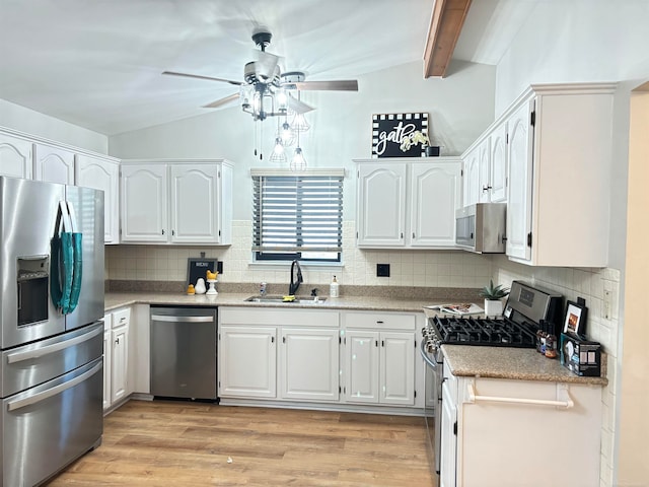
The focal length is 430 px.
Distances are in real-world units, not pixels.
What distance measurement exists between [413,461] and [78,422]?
7.14ft

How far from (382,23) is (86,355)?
9.86 ft

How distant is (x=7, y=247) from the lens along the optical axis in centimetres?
225

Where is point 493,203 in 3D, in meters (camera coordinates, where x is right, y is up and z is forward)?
(1.01, 0.24, 2.57)

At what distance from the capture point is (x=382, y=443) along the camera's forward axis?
3090 mm

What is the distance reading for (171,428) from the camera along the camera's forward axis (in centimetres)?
330

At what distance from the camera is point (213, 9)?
2.40 m

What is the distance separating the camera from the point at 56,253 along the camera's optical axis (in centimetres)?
252

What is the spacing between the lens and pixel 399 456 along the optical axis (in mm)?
2920

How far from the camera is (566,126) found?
6.56 feet

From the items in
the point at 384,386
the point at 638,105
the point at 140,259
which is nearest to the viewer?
the point at 638,105

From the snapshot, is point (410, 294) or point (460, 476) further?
point (410, 294)

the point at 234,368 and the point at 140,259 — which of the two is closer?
the point at 234,368

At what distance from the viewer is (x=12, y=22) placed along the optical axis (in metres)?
2.18

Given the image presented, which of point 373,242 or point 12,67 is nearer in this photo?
point 12,67

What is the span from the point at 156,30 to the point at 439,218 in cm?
253

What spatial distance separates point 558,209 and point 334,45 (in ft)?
6.69

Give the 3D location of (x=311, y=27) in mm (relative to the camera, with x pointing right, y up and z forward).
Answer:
(-83, 1415, 2826)

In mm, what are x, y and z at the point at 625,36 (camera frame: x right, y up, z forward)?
(1296, 894, 1855)

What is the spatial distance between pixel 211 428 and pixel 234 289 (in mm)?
1370

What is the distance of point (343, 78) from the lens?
4.01 meters

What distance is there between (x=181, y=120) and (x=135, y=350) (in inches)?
87.8

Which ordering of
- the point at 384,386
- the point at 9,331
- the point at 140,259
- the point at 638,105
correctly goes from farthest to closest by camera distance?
1. the point at 140,259
2. the point at 384,386
3. the point at 9,331
4. the point at 638,105
